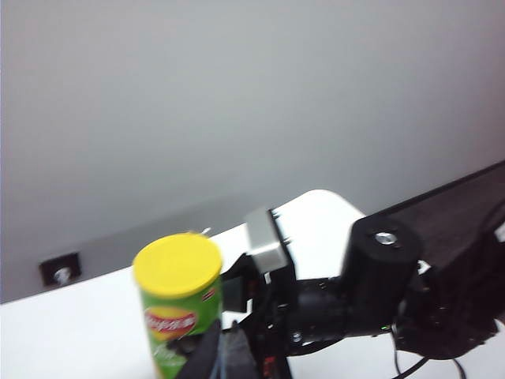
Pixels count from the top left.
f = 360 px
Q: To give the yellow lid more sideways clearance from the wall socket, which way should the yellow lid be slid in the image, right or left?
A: Right.
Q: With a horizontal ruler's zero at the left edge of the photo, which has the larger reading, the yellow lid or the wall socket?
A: The yellow lid.
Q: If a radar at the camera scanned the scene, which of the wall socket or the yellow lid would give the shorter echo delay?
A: The yellow lid.
